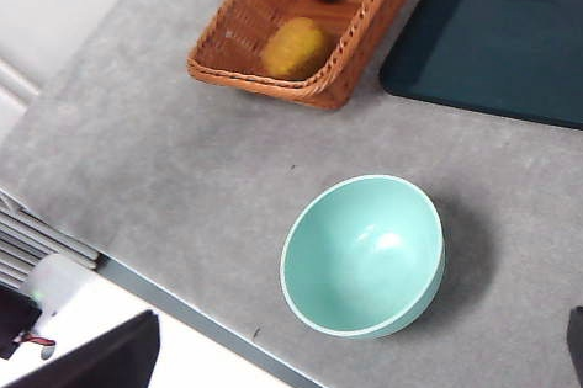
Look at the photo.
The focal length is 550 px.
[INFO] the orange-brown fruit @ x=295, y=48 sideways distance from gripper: Left 6.4 cm
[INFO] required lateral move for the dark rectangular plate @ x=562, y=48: Right
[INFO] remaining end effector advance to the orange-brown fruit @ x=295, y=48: 43.2 cm
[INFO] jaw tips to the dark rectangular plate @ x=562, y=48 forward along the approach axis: 36.7 cm
